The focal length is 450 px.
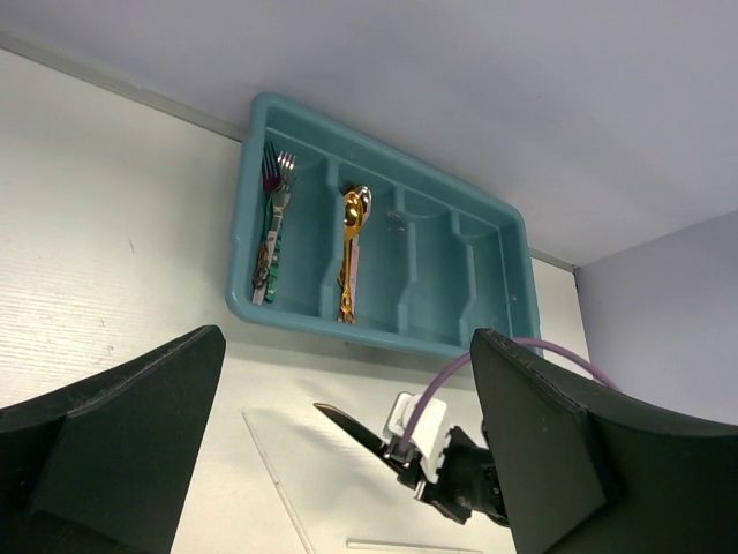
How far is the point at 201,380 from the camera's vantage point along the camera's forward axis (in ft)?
0.427

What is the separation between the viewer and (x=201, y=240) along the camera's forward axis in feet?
1.794

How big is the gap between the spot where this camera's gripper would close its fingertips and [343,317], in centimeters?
46.8

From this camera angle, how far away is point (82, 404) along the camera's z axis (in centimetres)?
8.0

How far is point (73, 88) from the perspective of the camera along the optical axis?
1.696ft

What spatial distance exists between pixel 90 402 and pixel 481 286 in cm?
75.0

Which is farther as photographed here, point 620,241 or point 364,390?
point 620,241

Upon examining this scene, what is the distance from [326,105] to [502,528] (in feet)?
2.174

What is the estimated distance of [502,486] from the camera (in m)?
0.122

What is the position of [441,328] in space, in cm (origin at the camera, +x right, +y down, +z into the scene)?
(11.8, 6.8, 69.7)

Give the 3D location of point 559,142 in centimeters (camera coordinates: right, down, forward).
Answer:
(29.4, -21.3, 67.3)

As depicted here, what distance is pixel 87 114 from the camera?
516mm

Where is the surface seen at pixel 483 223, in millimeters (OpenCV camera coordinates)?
(213, -109, 808)

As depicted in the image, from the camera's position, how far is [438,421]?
15.85 inches

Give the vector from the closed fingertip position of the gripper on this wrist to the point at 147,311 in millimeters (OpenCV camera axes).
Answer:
(-230, 12, 337)

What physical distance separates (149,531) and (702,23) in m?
0.671

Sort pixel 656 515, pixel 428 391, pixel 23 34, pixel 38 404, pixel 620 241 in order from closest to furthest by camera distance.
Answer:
1. pixel 656 515
2. pixel 38 404
3. pixel 428 391
4. pixel 23 34
5. pixel 620 241

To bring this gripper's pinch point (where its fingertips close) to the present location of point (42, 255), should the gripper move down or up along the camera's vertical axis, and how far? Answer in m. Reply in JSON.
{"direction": "up", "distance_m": 0.045}

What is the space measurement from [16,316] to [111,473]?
435mm

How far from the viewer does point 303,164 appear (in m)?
0.638

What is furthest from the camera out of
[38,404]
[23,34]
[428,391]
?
[23,34]

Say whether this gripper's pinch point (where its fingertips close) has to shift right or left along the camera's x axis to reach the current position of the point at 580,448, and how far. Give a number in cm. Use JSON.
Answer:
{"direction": "right", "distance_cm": 4.3}

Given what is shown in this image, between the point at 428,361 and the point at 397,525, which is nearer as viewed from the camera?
the point at 397,525

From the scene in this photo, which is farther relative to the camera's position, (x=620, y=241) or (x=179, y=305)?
(x=620, y=241)

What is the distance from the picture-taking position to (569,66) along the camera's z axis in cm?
54.6

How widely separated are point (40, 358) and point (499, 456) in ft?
1.486
